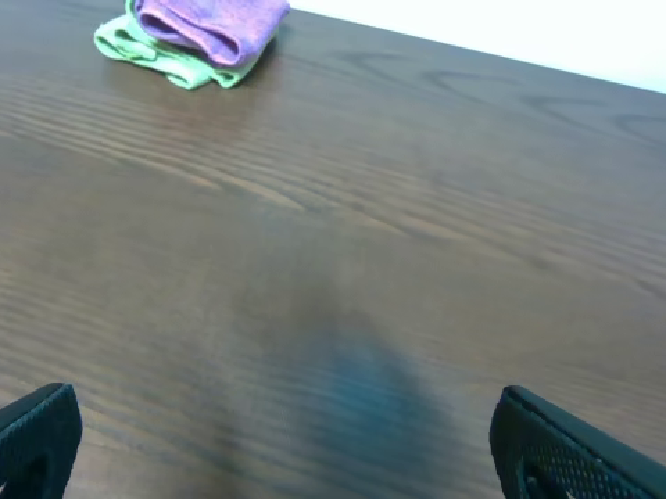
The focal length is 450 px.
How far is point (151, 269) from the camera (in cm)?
26.8
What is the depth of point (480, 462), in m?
0.218
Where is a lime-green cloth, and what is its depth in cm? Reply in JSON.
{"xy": [122, 42], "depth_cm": 39.7}
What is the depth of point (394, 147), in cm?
38.3
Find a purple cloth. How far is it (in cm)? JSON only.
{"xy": [218, 27], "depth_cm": 36.8}
